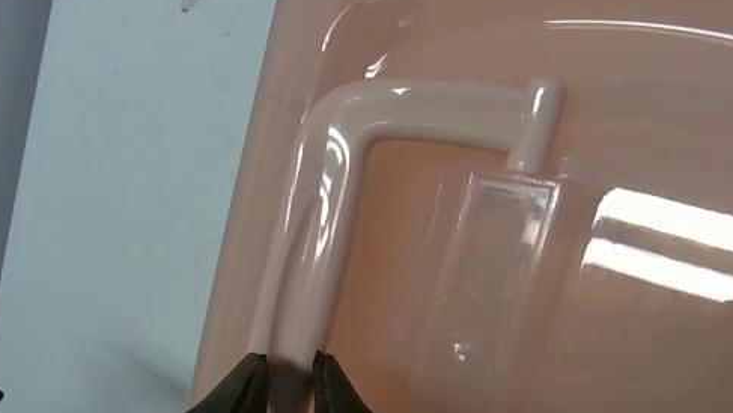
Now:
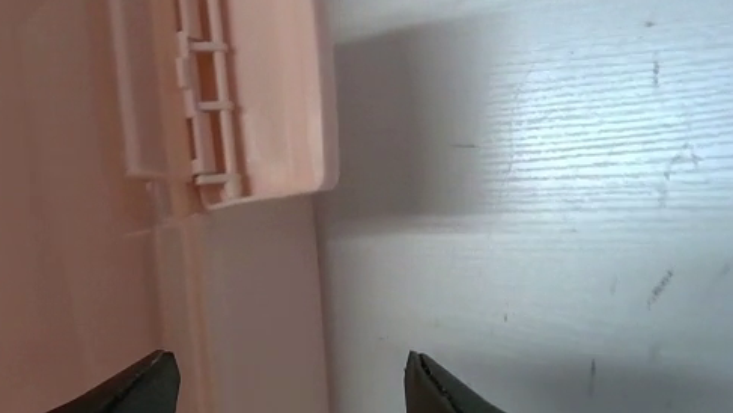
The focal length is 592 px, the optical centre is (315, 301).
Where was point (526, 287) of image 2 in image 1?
out of view
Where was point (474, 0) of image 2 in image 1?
out of view
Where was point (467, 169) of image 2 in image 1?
out of view
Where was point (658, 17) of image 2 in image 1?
out of view
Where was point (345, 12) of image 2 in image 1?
out of view
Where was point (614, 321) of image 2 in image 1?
out of view
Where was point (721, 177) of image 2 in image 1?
out of view
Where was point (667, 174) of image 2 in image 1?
out of view
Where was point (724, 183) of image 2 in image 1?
out of view
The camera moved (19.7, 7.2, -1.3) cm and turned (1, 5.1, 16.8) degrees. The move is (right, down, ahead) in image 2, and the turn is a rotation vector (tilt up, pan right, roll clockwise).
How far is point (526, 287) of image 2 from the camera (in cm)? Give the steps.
In image 1: out of view, so can't triangulate
Depth ~ 25.0 cm
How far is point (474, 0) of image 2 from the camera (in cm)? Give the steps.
In image 1: out of view, so can't triangulate
Depth ~ 24.6 cm
